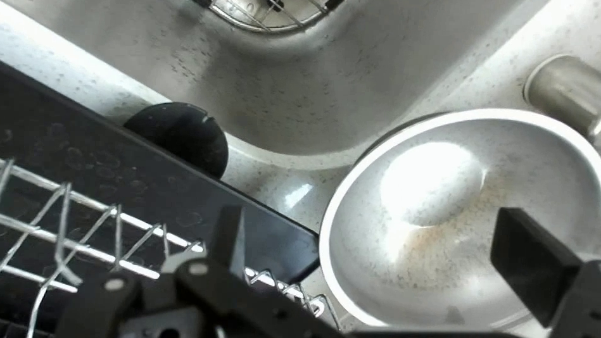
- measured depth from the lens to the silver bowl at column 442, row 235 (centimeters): 40.5
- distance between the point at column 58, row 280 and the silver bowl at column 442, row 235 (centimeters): 30.4
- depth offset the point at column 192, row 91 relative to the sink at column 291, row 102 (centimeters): -8.7
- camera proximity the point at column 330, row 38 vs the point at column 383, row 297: point at column 383, row 297
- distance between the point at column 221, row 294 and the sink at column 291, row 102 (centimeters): 35.8
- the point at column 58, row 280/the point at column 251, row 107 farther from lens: point at column 251, row 107
